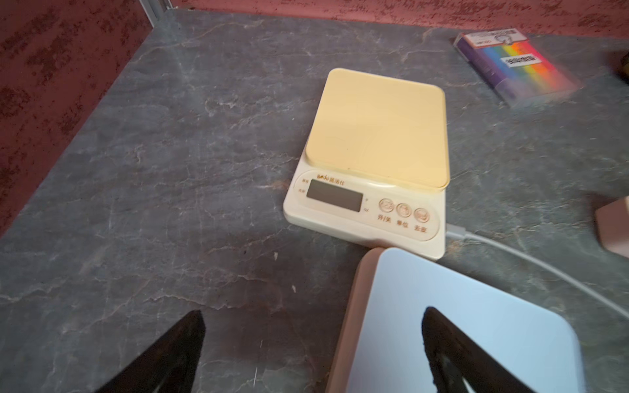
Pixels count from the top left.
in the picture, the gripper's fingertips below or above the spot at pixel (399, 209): below
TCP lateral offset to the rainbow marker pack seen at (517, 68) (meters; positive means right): 0.268
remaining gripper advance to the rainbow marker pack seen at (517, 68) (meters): 0.264
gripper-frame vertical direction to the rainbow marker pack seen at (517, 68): up
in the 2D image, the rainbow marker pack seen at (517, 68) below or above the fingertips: above
